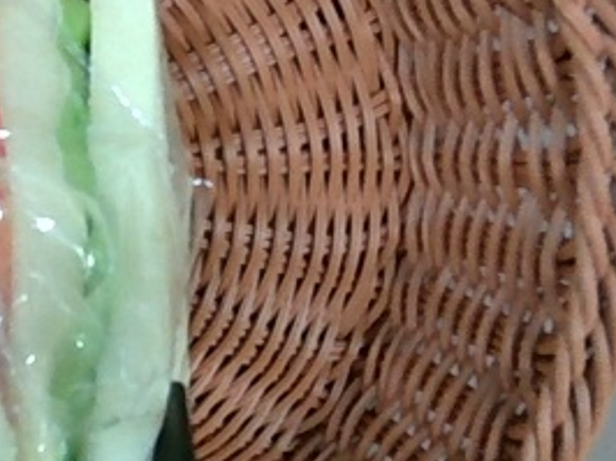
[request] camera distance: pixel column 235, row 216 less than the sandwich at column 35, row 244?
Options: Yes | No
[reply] No
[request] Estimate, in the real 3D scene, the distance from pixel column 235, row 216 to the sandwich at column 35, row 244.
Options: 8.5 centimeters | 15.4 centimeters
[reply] 8.5 centimeters
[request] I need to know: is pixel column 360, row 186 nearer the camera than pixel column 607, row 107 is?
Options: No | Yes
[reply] No
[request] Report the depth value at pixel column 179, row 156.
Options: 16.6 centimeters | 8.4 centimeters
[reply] 16.6 centimeters
